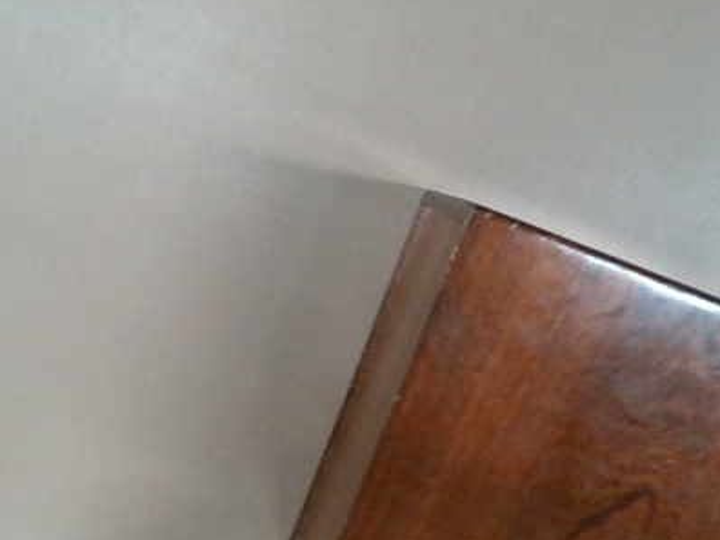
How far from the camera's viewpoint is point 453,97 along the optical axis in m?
0.575

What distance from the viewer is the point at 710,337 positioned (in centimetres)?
38.7

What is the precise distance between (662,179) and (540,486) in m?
0.312

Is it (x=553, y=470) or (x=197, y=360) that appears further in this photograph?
(x=197, y=360)

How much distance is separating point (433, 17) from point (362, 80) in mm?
73

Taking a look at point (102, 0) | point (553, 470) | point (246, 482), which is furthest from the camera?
point (246, 482)

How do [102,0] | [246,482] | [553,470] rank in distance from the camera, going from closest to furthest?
[553,470] → [102,0] → [246,482]

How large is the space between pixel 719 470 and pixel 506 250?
181 mm

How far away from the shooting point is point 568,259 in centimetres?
37.9

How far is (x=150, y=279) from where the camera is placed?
1.935 ft

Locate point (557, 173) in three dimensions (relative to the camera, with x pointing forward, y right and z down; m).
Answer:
(0.585, 0.161, -0.078)

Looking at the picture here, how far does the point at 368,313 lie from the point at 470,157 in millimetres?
153

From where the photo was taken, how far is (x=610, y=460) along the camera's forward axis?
395mm

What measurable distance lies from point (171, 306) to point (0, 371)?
16.1 centimetres

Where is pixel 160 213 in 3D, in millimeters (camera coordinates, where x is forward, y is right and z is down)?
(583, -164, -46)

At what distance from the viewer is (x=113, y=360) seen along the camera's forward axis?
59.8 cm

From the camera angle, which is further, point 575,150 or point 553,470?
point 575,150

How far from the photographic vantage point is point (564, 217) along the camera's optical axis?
59.0 centimetres

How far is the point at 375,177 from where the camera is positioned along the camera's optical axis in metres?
0.582

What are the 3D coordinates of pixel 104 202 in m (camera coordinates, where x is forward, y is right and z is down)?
(0.580, -0.210, -0.055)

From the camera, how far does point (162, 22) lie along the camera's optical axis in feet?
1.846

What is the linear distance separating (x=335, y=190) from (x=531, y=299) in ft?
0.804
